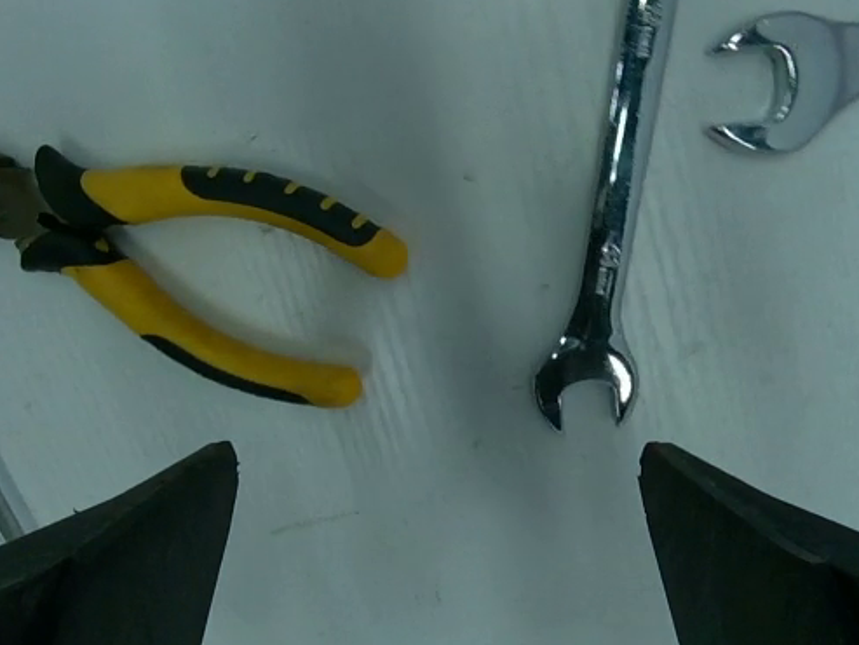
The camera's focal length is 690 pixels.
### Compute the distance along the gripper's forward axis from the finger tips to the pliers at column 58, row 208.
About 6.0 centimetres

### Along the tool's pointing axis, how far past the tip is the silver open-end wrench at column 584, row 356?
About 4.0 centimetres

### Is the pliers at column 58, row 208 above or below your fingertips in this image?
Above

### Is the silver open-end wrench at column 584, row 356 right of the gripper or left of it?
Right

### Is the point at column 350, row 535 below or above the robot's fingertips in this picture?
Below

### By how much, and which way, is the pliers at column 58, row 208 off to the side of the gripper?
Left 9.5 centimetres

